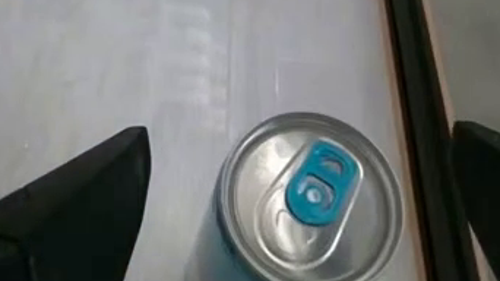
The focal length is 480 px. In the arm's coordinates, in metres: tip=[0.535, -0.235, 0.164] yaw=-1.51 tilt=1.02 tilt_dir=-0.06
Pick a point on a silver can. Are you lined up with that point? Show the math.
Silver can: pixel (304, 221)
Going straight down, the gripper lands at: (270, 202)
Offset right in the picture ≈ 0.010 m
Offset up in the picture ≈ -0.005 m
Picture right, in the arm's axes = (cos(yaw), sin(yaw)) = (cos(-1.51), sin(-1.51)) = (0.061, -0.998)
Picture up, in the arm's axes = (-sin(yaw), cos(yaw)) = (0.998, 0.061)
Move = offset right × picture right + offset up × picture up = 0.010 × (0.061, -0.998) + (-0.005) × (0.998, 0.061) = (-0.004, -0.010) m
Target = tip + move = (0.535, -0.235) + (-0.004, -0.010) = (0.531, -0.245) m
Distance to move = √((-0.004)² + (-0.010)²) = 0.011 m
Lined up (within 0.02 m)? 0.011 < 0.02, so yes
